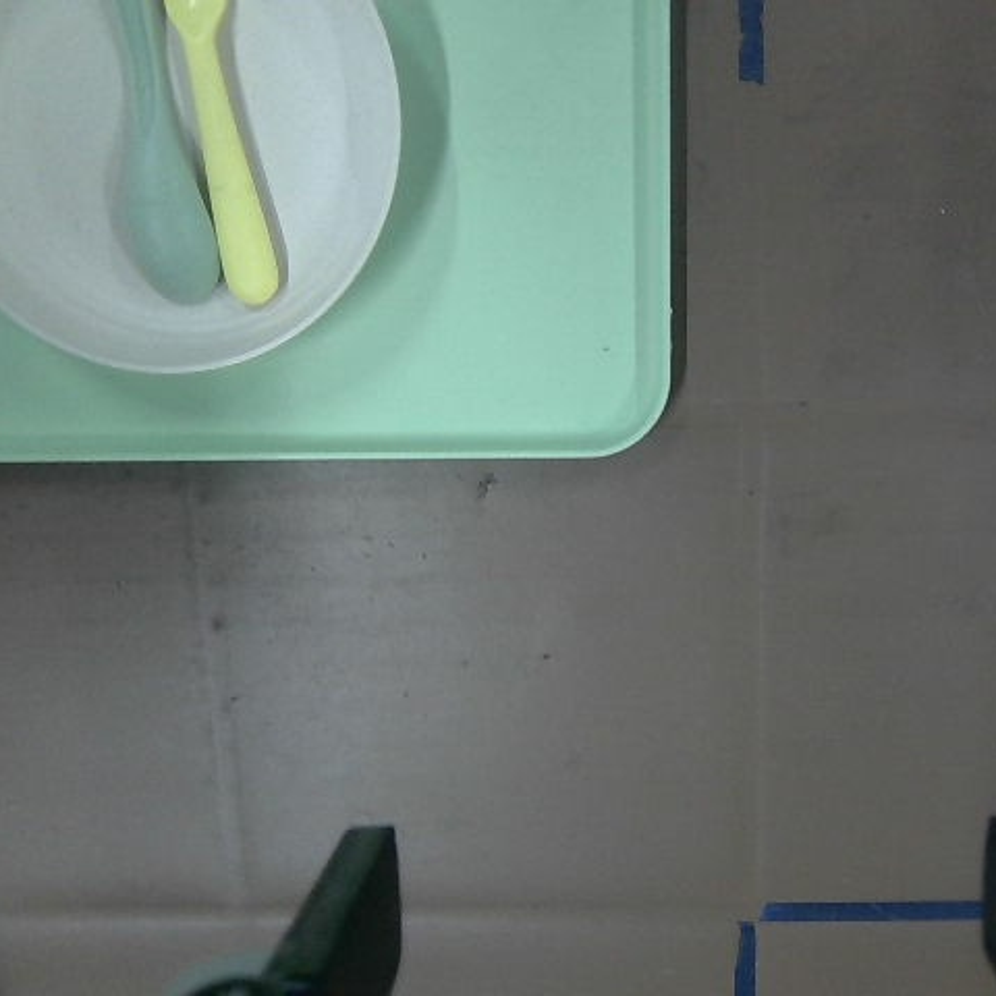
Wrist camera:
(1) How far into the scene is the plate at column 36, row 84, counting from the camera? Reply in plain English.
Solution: Around 39.2 cm.
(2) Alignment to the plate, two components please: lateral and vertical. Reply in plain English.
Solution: 24.9 cm left and 20.0 cm up.
